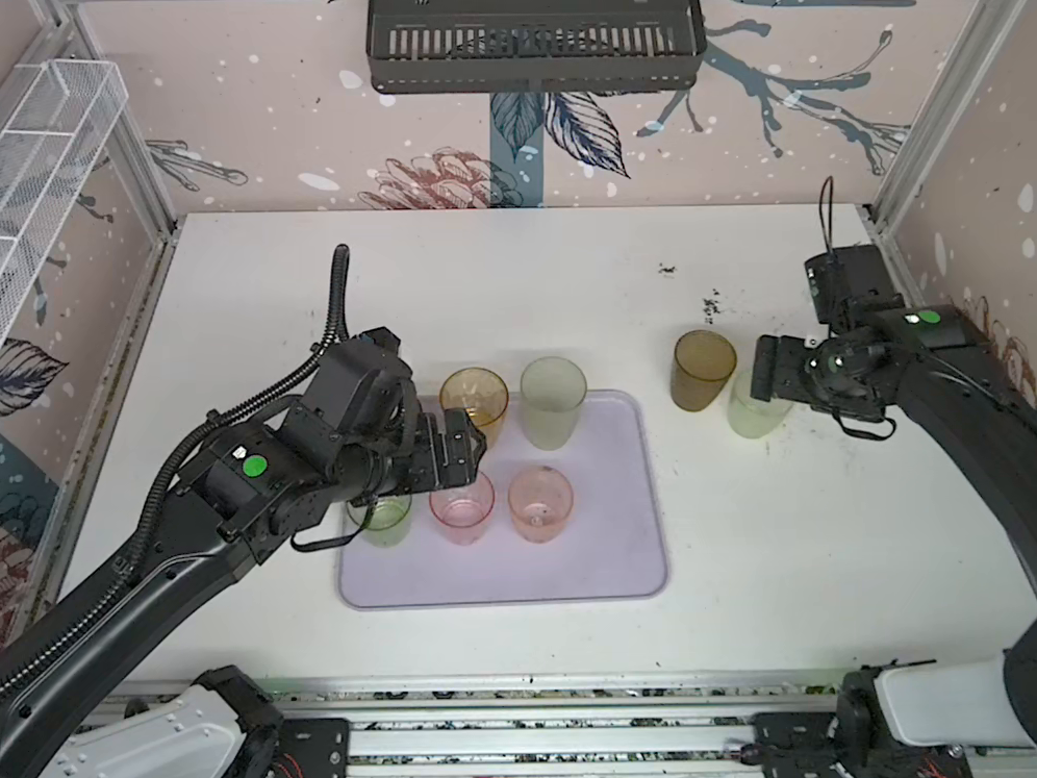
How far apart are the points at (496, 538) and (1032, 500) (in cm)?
55.6
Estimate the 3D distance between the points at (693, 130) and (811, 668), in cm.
73.4
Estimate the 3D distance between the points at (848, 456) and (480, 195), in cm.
65.5
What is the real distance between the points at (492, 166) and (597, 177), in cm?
17.0
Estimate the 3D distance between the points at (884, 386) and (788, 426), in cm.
41.6
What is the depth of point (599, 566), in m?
0.867
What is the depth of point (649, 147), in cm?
119.0
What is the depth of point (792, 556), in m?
0.877
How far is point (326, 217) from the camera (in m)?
1.248
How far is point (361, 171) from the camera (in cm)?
121.2
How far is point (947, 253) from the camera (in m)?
1.103
